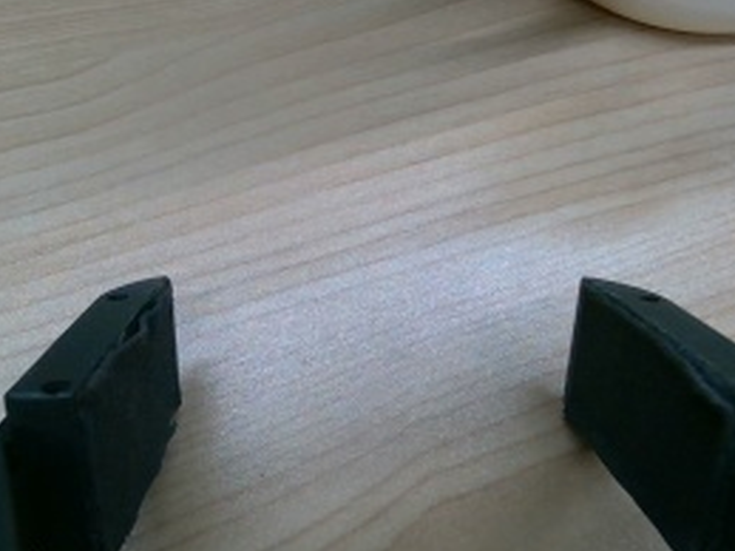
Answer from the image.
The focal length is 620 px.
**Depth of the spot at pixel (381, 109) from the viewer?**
14.2 centimeters

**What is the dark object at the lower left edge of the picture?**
A gripper finger

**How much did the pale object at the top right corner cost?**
I can't tell its price from a photo.

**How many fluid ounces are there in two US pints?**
There are 32 US fluid ounces in two US pints.

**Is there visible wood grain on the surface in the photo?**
Yes, there is

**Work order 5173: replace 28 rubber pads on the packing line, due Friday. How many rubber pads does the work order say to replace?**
The work order says to replace 28 rubber pads.

